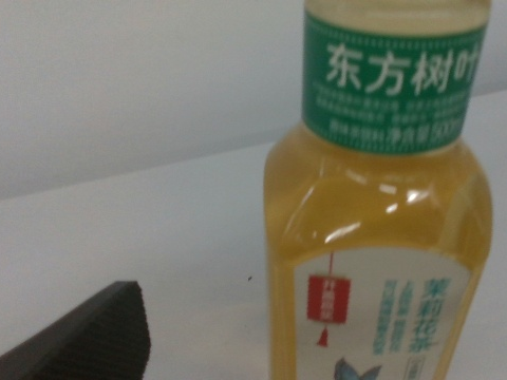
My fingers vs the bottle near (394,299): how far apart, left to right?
Right by 1.6 centimeters
